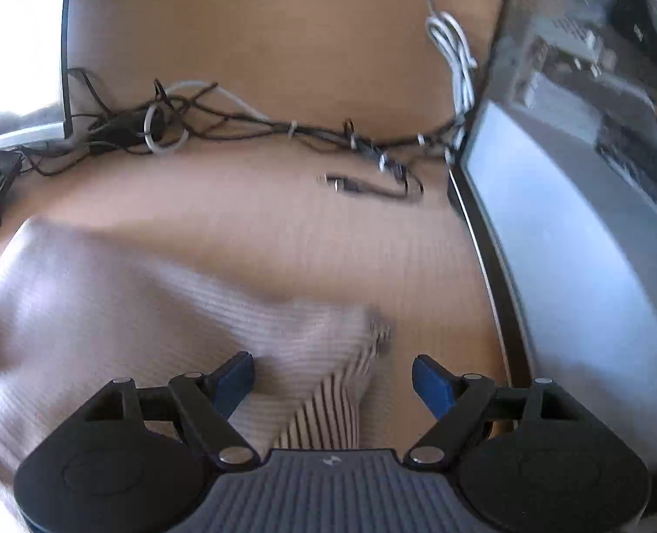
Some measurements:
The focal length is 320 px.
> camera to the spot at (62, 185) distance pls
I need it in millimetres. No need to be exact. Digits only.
306
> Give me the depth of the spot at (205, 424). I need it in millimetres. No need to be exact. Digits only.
65
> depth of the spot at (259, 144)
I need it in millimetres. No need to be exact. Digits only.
371
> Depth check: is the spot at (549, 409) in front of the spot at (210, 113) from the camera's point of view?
Yes.
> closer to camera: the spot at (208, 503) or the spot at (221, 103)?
spot at (208, 503)
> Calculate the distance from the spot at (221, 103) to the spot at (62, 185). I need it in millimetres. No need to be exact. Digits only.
227
